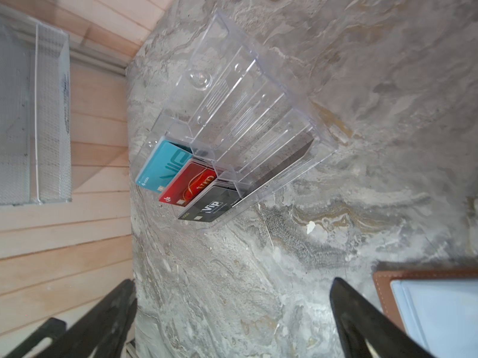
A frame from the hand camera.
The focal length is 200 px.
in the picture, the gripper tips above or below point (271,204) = below
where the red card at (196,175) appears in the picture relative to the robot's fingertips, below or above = above
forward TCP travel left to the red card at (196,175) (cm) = 14.0
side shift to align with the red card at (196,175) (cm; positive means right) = -3.7
